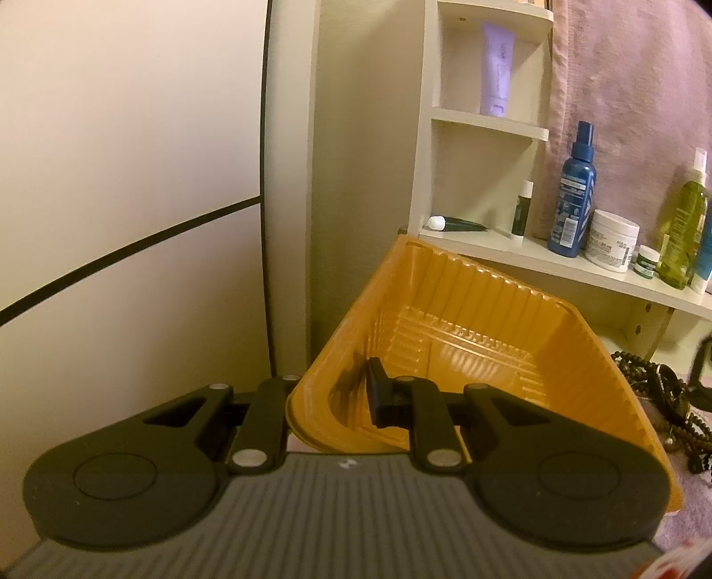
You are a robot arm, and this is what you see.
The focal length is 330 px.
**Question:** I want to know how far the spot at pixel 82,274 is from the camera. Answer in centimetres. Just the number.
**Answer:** 21.5

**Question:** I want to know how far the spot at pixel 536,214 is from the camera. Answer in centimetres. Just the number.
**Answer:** 35.2

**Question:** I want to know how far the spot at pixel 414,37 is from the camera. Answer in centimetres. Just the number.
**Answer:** 33.0

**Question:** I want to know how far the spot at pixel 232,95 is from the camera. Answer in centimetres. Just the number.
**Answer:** 32.5

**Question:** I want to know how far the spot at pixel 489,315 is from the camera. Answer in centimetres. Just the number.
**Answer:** 30.8

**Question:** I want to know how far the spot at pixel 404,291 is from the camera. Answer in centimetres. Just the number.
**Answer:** 31.4

